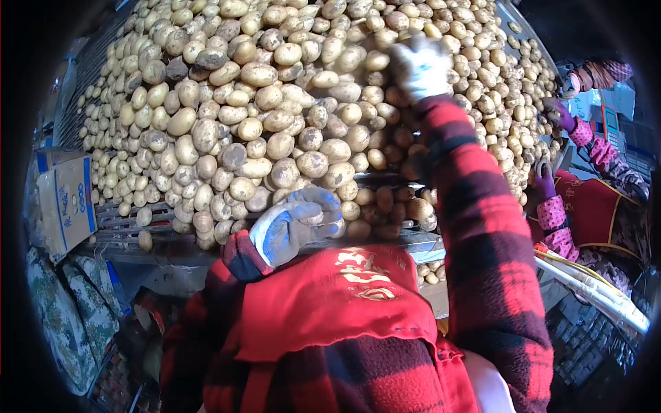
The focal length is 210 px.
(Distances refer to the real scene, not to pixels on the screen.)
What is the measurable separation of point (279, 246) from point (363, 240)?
0.206 meters

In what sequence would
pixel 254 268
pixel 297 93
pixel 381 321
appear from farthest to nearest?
pixel 297 93, pixel 254 268, pixel 381 321

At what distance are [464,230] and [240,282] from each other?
0.302 meters

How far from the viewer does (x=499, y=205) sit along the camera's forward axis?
193 mm

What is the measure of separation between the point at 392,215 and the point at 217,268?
352 mm

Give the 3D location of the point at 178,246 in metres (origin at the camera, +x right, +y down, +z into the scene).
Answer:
(-0.424, 0.071, 0.424)

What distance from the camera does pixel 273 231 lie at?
0.283 m

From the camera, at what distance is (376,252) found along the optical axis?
0.364m

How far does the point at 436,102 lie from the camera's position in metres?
0.276

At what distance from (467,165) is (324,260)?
24.0cm

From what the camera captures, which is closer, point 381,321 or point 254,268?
point 381,321

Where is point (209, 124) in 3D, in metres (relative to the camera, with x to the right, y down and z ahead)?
(-0.209, -0.148, 0.261)

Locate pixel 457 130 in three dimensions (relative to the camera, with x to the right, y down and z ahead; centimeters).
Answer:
(16.7, -12.9, 25.5)

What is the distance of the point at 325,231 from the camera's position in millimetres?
336

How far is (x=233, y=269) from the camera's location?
27.2cm

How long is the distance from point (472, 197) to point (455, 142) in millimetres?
92

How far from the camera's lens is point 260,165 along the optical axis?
353mm

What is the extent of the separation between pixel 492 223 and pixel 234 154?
1.221 feet

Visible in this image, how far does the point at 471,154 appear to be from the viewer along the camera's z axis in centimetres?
23.5

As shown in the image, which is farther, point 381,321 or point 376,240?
point 376,240

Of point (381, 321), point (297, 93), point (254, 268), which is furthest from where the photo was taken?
point (297, 93)

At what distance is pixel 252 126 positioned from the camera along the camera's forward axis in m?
0.301
